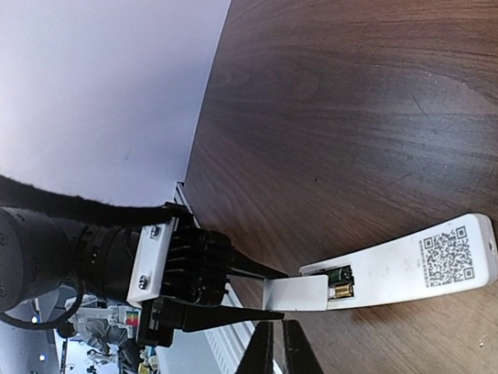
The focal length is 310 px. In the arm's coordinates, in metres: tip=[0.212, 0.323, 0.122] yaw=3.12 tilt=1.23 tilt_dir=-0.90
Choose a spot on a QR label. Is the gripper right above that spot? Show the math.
QR label: at (446, 254)
Spot straight below the gripper: (452, 301)
Error right in the image ~ 0.011 m
Error up in the image ~ 0.026 m
Image right, in the arm's axes = (cos(yaw), sin(yaw)) = (cos(3.12), sin(3.12)) = (-1.000, 0.022)
Image up, in the arm's axes = (-sin(yaw), cos(yaw)) = (-0.022, -1.000)
Move = error right * image right + error up * image up = 0.011 * (-1.000, 0.022) + 0.026 * (-0.022, -1.000) = (-0.012, -0.026) m
Goal = tip + move = (0.212, 0.323) + (-0.012, -0.026) = (0.200, 0.297) m
Distance to move = sqrt((-0.012)**2 + (-0.026)**2) = 0.029 m
Lined up (within 0.02 m)? 0.029 >= 0.02, so no
